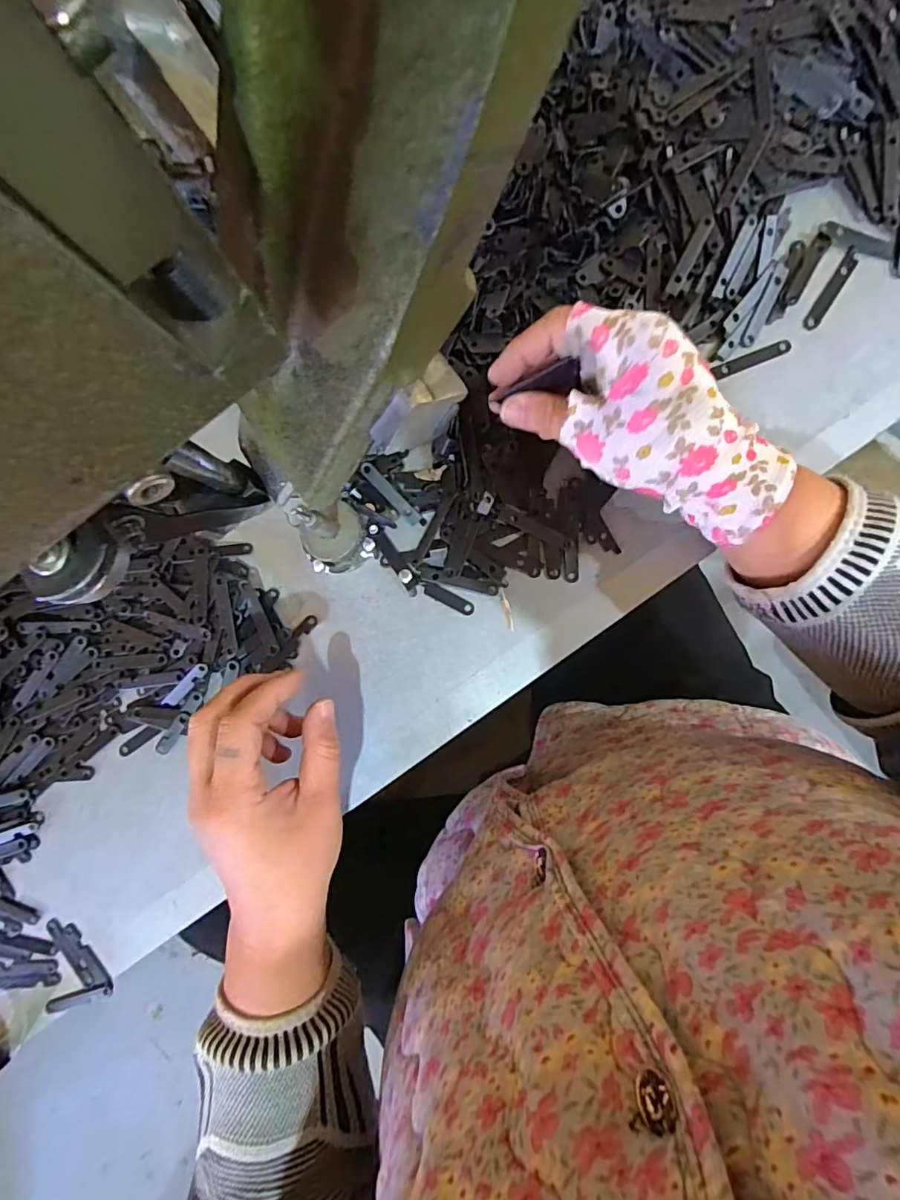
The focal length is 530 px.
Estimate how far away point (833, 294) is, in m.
0.320
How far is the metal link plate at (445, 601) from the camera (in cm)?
33.6
